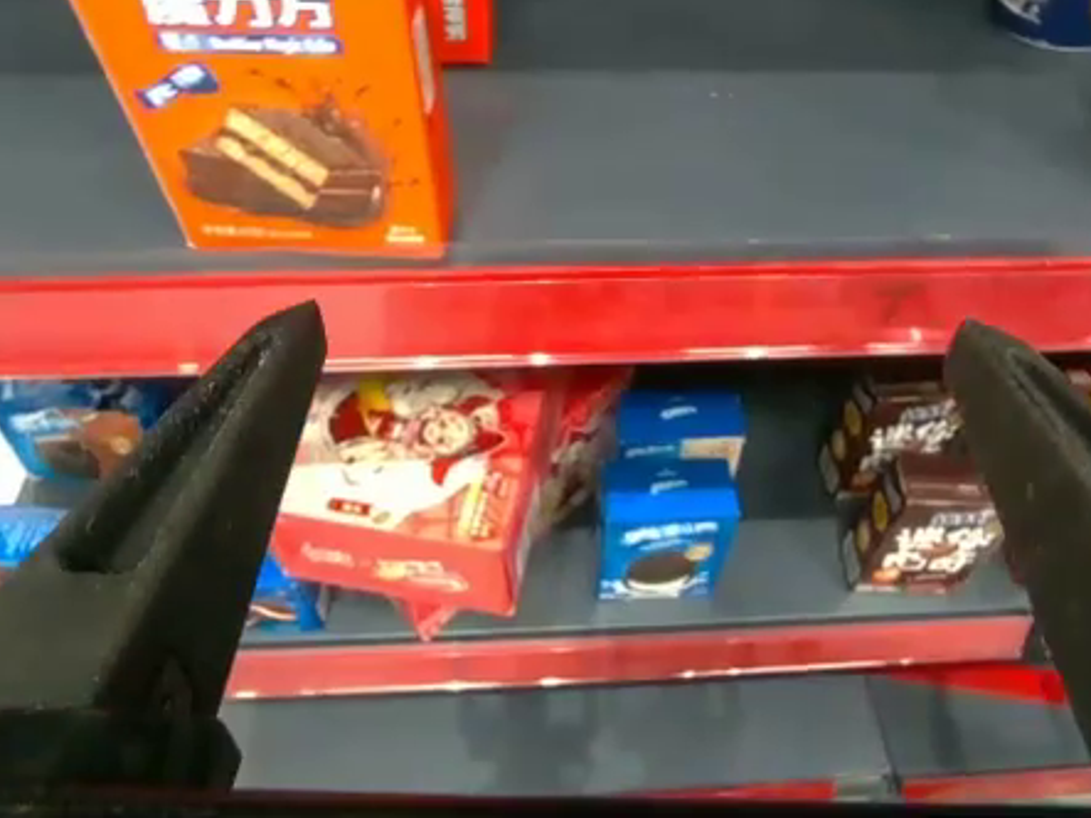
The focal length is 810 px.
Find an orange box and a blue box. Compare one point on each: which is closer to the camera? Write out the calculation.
Orange box: pixel (257, 30), depth ≈ 24.5 cm
Blue box: pixel (666, 498), depth ≈ 57.5 cm
Depths: 24.5 < 57.5
Closer to the camera: orange box
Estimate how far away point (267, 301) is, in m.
0.315
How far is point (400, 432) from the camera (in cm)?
48.5
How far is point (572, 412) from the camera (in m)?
0.598
